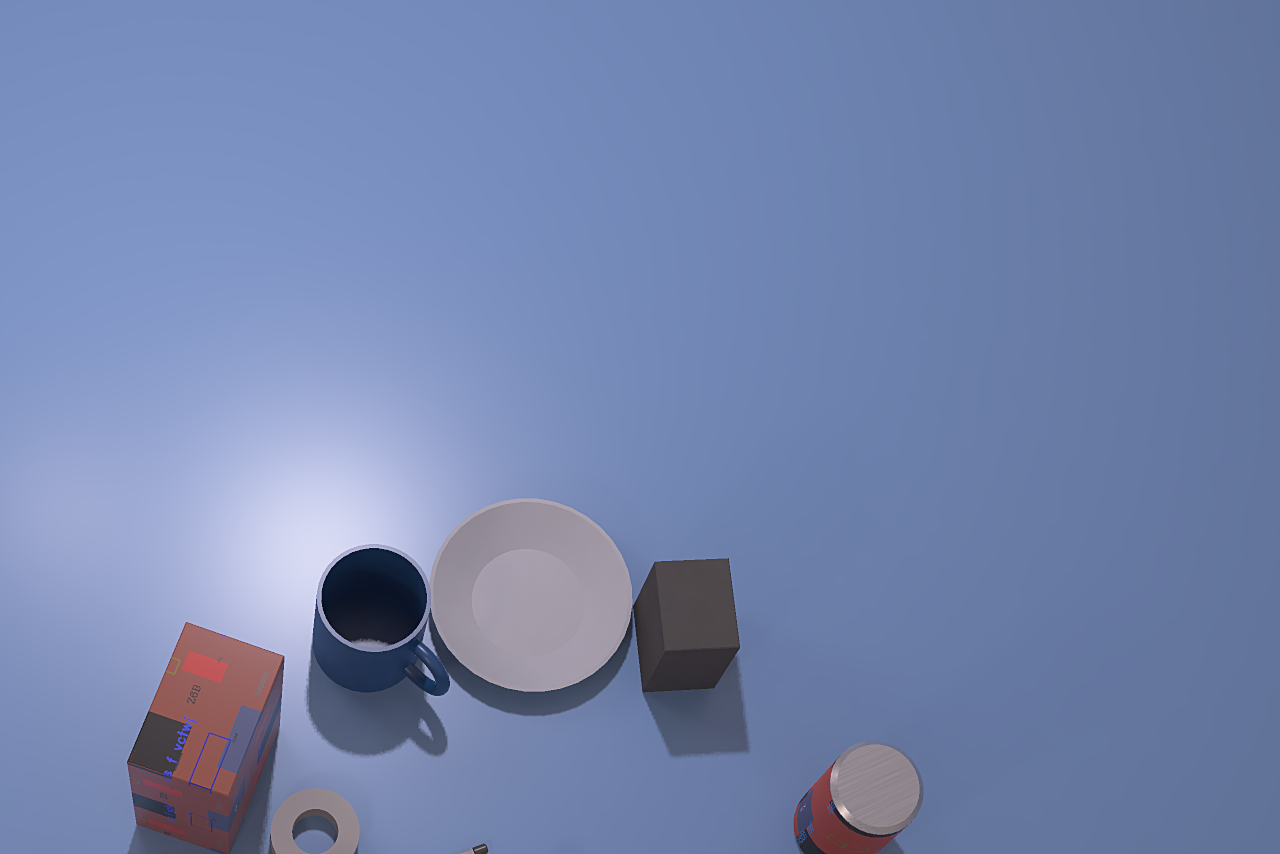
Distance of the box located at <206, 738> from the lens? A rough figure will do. 1.5 m
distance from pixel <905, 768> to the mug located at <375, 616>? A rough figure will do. 0.4 m
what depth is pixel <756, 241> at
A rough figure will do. 1.9 m
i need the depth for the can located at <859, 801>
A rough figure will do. 1.6 m
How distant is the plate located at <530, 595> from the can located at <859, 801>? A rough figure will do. 0.3 m
